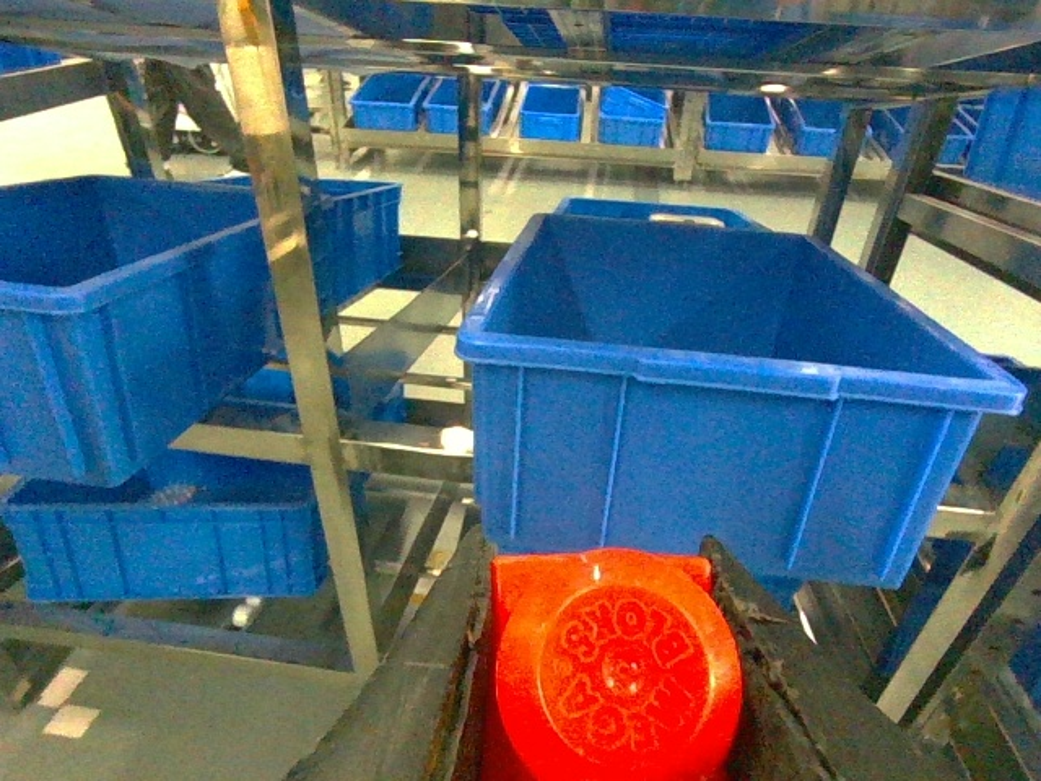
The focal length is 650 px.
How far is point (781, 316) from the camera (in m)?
0.87
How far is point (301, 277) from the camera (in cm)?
54.9
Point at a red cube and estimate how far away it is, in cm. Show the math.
Pixel: (610, 661)
Opposite edges: (493, 665), (740, 665)
Span in pixels = 740 - 493 = 247 px
True span: about 2.8 cm
Distance from the camera = focal length * true span / span in pixels = 650 * 2.8 / 247 = 7.4 cm
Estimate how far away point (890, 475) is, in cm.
43.8
